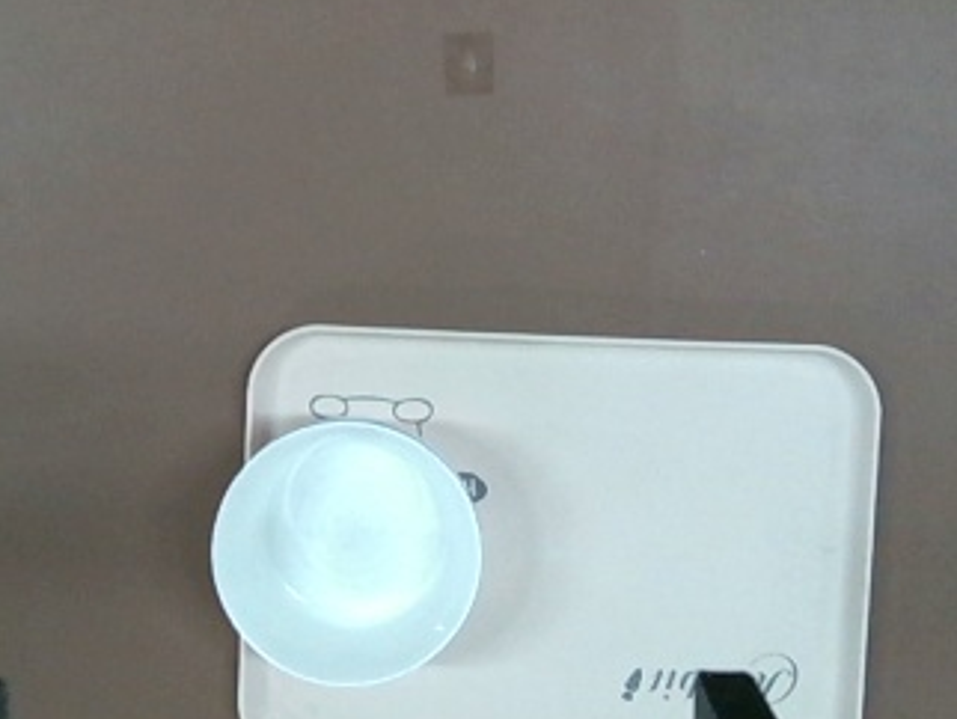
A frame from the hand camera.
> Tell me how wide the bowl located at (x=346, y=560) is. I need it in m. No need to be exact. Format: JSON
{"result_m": 0.12}
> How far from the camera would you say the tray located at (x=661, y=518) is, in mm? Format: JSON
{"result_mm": 566}
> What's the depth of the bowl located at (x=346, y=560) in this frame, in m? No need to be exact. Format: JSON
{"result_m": 0.55}
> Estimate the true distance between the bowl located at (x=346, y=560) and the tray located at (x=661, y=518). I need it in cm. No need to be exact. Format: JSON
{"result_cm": 16}
